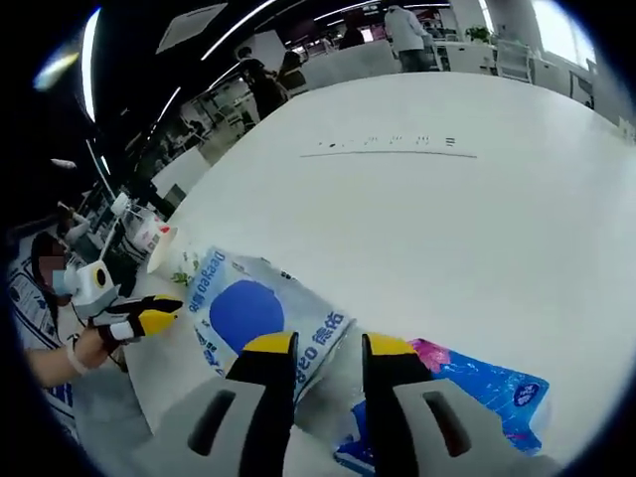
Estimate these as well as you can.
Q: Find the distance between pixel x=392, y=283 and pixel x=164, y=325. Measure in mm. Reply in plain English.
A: Between pixel x=392, y=283 and pixel x=164, y=325, the distance is 254 millimetres.
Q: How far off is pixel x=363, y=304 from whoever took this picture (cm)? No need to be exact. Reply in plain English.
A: Pixel x=363, y=304 lies at roughly 16 centimetres from the camera.
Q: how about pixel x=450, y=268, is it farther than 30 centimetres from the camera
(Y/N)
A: N
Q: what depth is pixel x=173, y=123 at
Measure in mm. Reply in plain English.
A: The depth of pixel x=173, y=123 is 3340 millimetres.
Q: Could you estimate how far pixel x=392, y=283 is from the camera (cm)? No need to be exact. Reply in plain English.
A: Seen from the camera, pixel x=392, y=283 lies at a depth of 16 centimetres.
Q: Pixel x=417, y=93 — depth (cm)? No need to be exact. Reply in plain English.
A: Pixel x=417, y=93 is at a depth of 38 centimetres.
